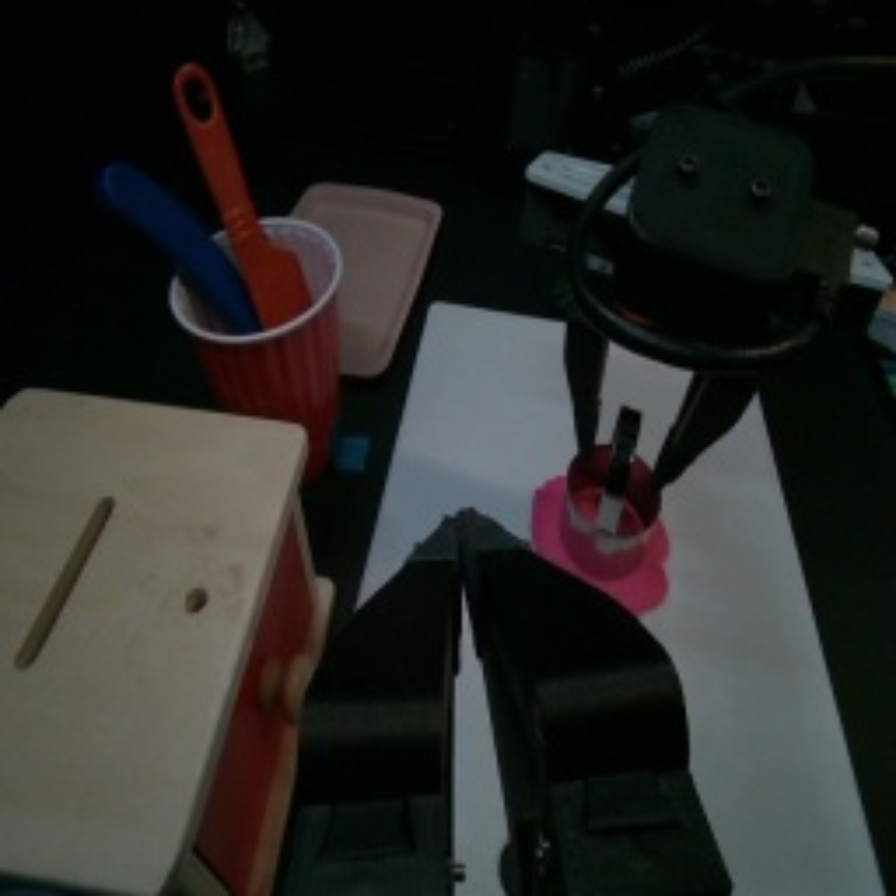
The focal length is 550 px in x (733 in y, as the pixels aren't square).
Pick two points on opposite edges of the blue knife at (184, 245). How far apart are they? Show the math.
Real size ≈ 2.6 cm
Opposite edges: (171, 258), (204, 227)
Size in pixels = √((204 − 171)² + (258 − 227)²) = 45 px
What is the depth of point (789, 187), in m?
0.191
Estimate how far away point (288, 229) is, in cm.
34.3
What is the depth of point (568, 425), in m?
0.400
